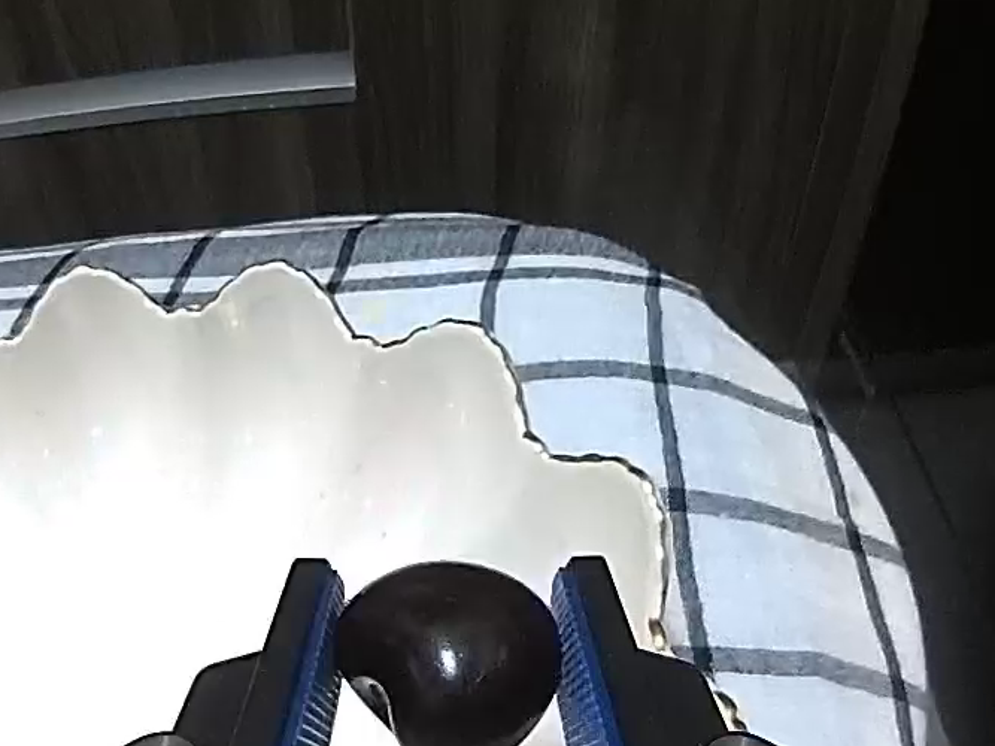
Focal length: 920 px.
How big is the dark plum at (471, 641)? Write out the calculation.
True span ≈ 2.5 cm
Opposite edges: (380, 718), (531, 591)
Span in the image = √((531 − 380)² + (718 − 591)²) = 197 px
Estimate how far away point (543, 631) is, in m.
0.111
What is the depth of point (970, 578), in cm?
57.6
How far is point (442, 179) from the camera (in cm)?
68.9
